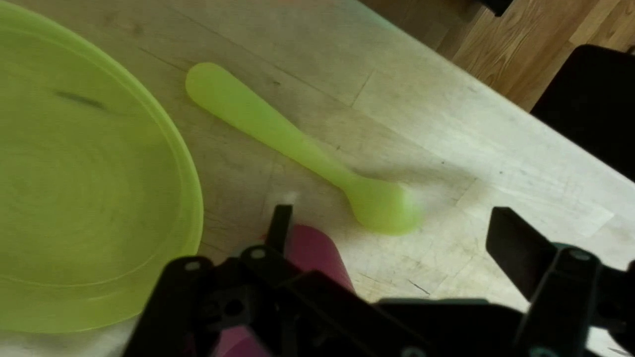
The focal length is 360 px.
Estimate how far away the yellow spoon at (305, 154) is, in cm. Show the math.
Physical span ≈ 15.7 cm
Edge pixels: (187, 76), (415, 227)
Apparent span = √((415 − 187)² + (227 − 76)²) = 273 px
Depth = focal length × physical span / apparent span = 360 × 15.7 / 273 = 20.7 cm
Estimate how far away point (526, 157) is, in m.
0.21
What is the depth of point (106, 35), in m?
0.17
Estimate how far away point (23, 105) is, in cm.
17.5
